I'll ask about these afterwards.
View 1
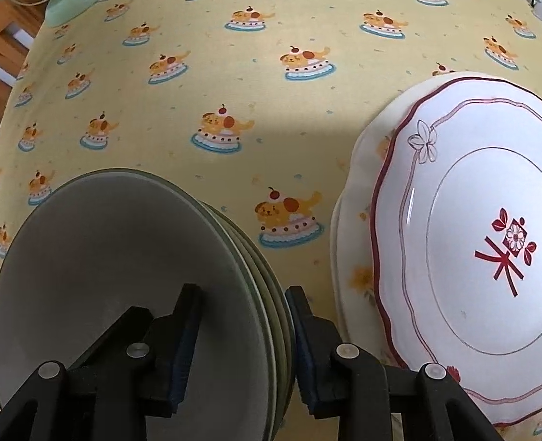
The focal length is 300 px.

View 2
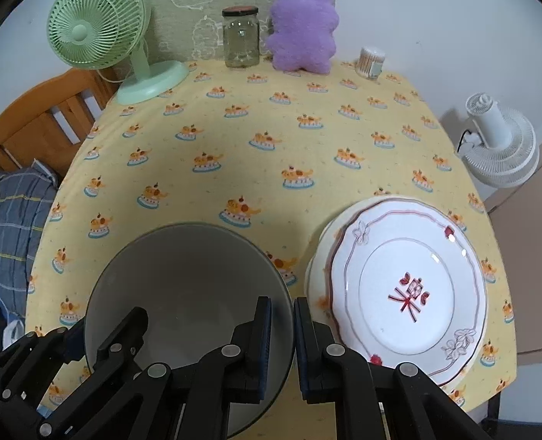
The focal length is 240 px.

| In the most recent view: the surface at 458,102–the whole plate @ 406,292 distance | 74.6 cm |
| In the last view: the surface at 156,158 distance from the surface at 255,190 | 15.8 cm |
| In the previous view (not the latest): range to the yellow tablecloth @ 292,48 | 20.1 cm |
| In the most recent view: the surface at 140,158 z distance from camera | 30.1 cm |
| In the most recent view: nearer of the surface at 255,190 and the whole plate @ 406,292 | The whole plate @ 406,292 |
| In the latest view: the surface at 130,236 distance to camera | 24.1 cm |
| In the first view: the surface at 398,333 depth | 10.5 cm |
